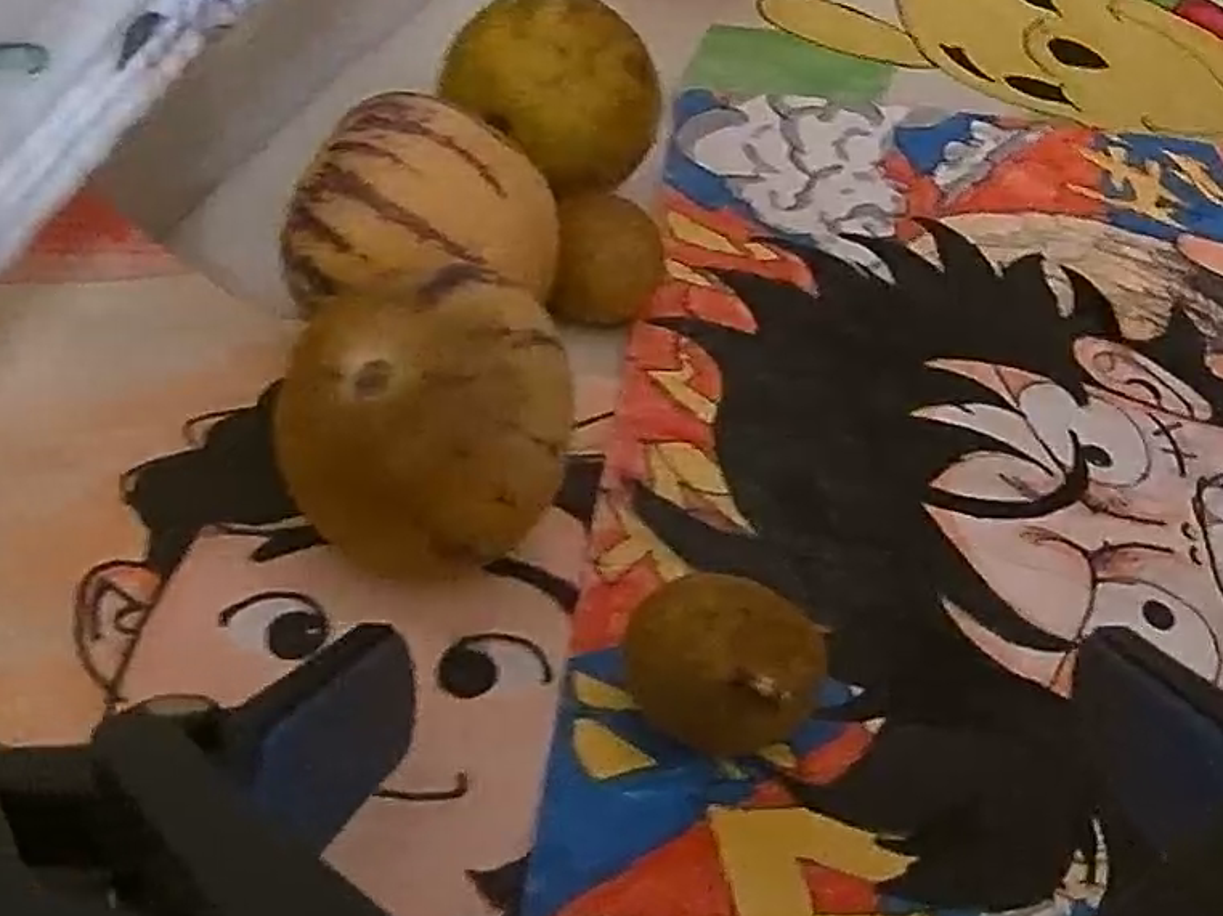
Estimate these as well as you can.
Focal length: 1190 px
If the arm picks up objects in order from the right of the image to the left, which does it grab first, the small round fruit at 727,661 or the brownish-yellow fruit at 424,408?
Answer:
the small round fruit
If the brownish-yellow fruit at 424,408 and the small round fruit at 727,661 exchange spots in this image, where does the small round fruit at 727,661 sit relative to the brownish-yellow fruit at 424,408, right or left?
Answer:
left
Were the photo reflected across its horizontal midline, where would the cartoon-print cloth at 994,387 end up, left or right?
Answer:
right
